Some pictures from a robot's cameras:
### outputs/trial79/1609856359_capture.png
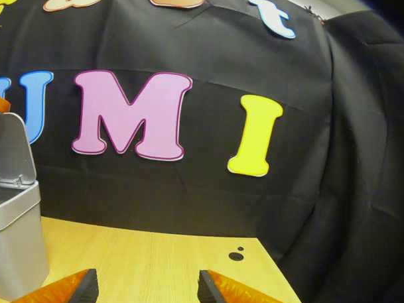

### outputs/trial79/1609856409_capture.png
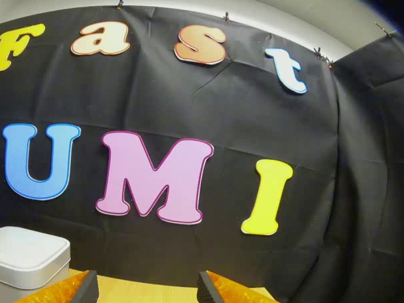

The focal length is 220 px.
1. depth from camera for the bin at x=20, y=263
I'd estimate 8.0 in.
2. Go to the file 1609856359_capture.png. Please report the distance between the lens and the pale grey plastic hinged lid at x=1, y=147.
Approximately 11.5 in.
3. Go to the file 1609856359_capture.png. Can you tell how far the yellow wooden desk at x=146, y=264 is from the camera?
Close to 20.7 in.
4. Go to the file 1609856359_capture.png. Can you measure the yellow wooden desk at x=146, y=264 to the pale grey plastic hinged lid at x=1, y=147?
Approximately 21.0 in.
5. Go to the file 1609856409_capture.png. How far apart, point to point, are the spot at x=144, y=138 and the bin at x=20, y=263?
Looks like 20.9 in.
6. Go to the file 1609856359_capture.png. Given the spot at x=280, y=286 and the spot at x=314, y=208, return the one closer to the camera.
The nearer one is the spot at x=280, y=286.
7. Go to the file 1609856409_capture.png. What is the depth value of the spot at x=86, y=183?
Maybe 23.3 in.
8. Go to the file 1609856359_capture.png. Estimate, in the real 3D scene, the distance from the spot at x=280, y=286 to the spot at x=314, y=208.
Around 17.3 in.
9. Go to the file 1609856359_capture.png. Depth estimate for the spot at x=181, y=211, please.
Close to 28.2 in.
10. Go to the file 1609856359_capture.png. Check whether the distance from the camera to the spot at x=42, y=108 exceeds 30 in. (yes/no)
No.
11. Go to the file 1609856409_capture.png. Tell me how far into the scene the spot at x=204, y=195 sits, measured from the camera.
Close to 26.6 in.
